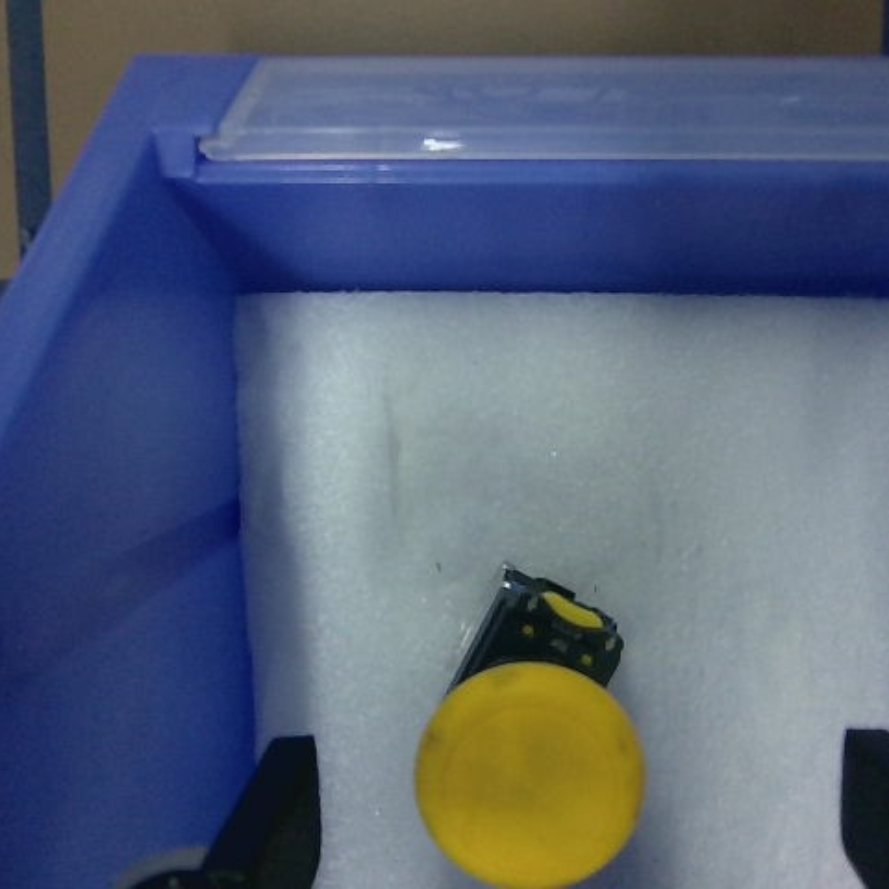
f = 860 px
Estimate how far the yellow button at (528,760) sits to the left or right of the gripper tips. Measure in centimeters. It comes to 0.9 cm to the left.
